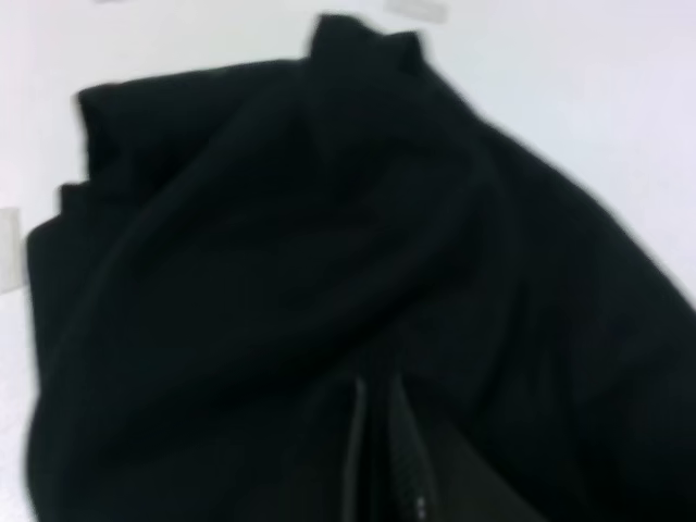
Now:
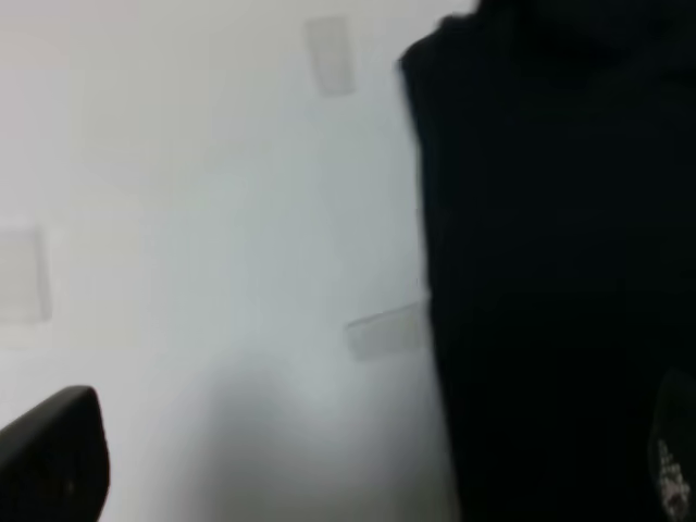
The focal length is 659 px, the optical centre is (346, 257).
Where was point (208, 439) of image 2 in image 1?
out of view
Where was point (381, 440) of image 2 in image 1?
out of view
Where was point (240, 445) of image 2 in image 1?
out of view
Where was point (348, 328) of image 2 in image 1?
out of view
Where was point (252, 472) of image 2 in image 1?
out of view
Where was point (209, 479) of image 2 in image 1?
out of view
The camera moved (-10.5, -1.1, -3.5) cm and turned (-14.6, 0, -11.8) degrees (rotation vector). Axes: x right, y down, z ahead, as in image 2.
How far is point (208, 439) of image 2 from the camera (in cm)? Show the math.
Same point in image 1: out of view, so can't triangulate
Estimated depth: about 20.2 cm
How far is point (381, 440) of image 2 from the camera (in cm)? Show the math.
Same point in image 1: out of view, so can't triangulate
Estimated depth: about 21.9 cm
